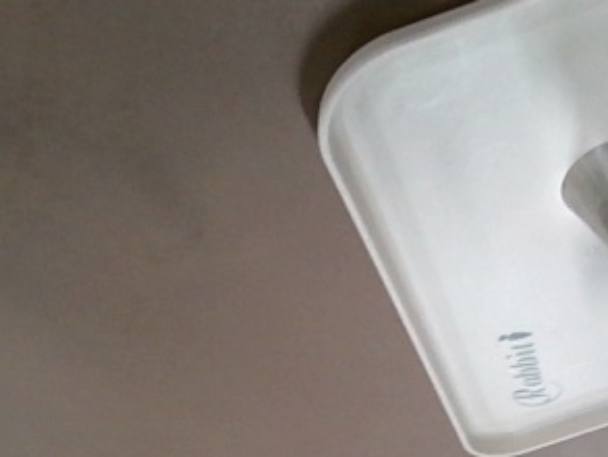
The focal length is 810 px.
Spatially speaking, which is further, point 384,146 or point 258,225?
point 258,225

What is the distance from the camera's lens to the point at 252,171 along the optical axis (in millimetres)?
286

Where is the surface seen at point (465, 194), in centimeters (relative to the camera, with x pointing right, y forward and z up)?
(6.2, 30.5, 1.3)

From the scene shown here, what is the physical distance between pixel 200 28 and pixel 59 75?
0.043 m

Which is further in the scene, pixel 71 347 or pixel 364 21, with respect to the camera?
pixel 71 347

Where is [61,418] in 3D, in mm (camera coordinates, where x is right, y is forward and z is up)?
(-111, 384, -88)

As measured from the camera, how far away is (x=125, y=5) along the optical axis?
0.236m

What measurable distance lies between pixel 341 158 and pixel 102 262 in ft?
0.323

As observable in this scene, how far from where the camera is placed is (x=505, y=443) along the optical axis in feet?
1.501

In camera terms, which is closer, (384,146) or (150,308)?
(384,146)

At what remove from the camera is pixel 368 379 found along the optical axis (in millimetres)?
397

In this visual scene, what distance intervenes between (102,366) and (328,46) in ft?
0.596

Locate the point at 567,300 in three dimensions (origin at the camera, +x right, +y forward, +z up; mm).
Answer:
(125, 368, -33)

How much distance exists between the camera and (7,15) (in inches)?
9.25

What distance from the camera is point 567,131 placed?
28.8 centimetres

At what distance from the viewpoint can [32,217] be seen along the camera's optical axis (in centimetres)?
29.0

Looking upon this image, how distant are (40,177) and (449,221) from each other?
14.6 cm

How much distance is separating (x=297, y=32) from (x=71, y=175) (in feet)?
0.291

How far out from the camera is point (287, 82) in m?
0.261

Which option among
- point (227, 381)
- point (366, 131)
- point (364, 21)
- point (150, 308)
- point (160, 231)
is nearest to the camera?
point (364, 21)

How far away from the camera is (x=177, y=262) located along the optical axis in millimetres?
316

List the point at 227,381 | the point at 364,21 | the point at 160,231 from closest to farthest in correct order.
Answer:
1. the point at 364,21
2. the point at 160,231
3. the point at 227,381

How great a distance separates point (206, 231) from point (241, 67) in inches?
2.85
